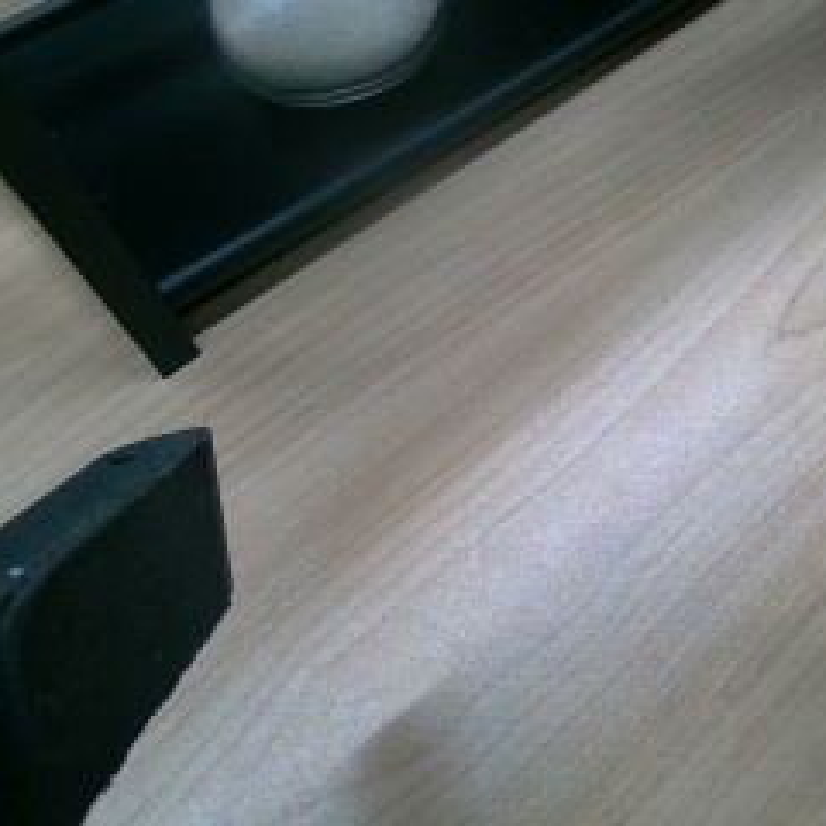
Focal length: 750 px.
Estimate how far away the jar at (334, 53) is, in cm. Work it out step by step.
Real size: about 5.6 cm
Opposite edges: (221, 53), (428, 53)
Size in pixels = 428 - 221 = 207 px
Distance = focal length * real size / size in pixels = 750 * 5.6 / 207 = 20.3 cm
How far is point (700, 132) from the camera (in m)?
0.195
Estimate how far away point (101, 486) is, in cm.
7.2
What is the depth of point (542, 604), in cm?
12.2
